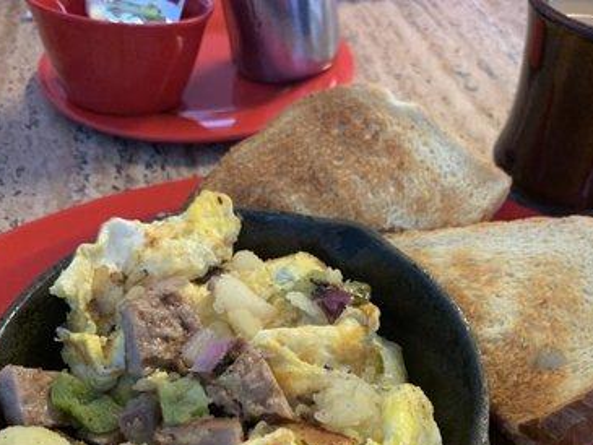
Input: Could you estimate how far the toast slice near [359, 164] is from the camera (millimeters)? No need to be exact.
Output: 518 millimetres
